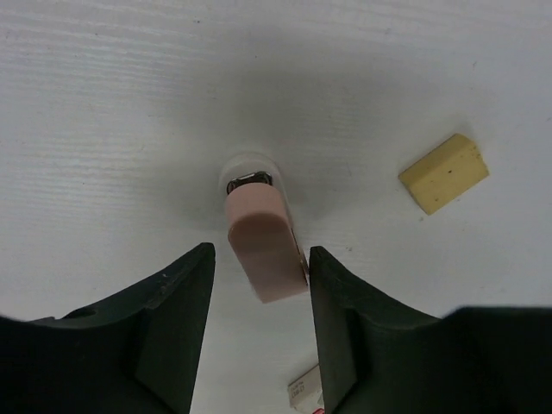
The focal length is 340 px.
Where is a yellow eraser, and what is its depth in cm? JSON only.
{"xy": [444, 172], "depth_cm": 14.5}
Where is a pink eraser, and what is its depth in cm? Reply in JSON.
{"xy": [265, 258], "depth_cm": 12.7}
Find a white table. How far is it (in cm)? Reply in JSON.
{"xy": [130, 85], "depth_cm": 12.1}
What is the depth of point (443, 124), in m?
0.146
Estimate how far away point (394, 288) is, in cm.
19.6
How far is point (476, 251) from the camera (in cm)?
19.0
